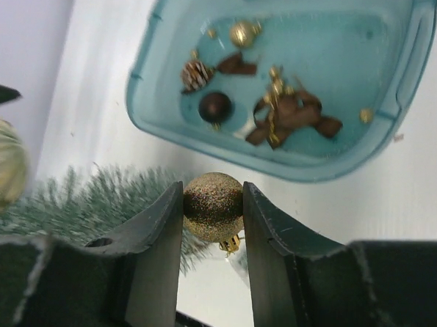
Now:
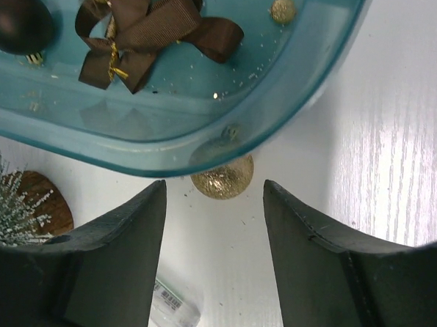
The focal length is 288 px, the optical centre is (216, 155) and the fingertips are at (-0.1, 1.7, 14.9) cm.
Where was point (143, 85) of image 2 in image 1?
[280, 146]
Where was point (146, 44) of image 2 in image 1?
[291, 126]
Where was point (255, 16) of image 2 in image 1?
[349, 117]
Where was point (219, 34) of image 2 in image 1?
[330, 124]
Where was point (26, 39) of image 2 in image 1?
[217, 117]
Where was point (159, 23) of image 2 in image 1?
[300, 117]
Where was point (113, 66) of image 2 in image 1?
[270, 135]
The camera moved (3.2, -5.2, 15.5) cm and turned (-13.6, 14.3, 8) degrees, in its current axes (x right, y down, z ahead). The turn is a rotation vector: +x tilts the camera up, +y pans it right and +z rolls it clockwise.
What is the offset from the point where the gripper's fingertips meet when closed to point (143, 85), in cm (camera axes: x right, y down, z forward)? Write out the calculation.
In image 1: (280, 146)
Lens distortion: small
Without the rotation = (280, 146) rotated by (13.6, -14.3, -8) degrees = (201, 73)
Shift in x = 201 - 143 = 58 px
Pixels from centre = 201 - 216 = -15 px
Depth = (focal length * move right - pixels from centre * move ahead) / shift = (288 * 3.2 - (-15) * 15.5) / 58 = (921.6 - (-232.5)) / 58 = 1154.1 / 58 = 19.9 cm
Right of the camera = (x - centre x) * depth / focal length = (143 - 216) * 19.9 / 288 = -5.0 cm
Down from the camera = (y - centre y) * depth / focal length = (85 - 155) * 19.9 / 288 = -4.8 cm
From the fingertips = (right, down, depth) - fingertips = (-5.0, -4.8, 19.9) - (-0.1, 1.7, 14.9) = (-4.9, -6.5, 5.0) cm
Between the fingers? no
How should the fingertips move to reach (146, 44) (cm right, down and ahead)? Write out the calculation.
In image 1: (291, 126)
Lens distortion: small
Without the rotation = (291, 126) rotated by (13.6, -14.3, -8) degrees = (210, 50)
Shift in x = 210 - 146 = 64 px
Pixels from centre = 210 - 216 = -6 px
Depth = (focal length * move right - pixels from centre * move ahead) / shift = (288 * 3.2 - (-6) * 15.5) / 64 = (921.6 - (-93)) / 64 = 1014.6 / 64 = 15.9 cm
Right of the camera = (x - centre x) * depth / focal length = (146 - 216) * 15.9 / 288 = -3.9 cm
Down from the camera = (y - centre y) * depth / focal length = (44 - 155) * 15.9 / 288 = -6.1 cm
From the fingertips = (right, down, depth) - fingertips = (-3.9, -6.1, 15.9) - (-0.1, 1.7, 14.9) = (-3.8, -7.8, 1.0) cm
Between the fingers? no
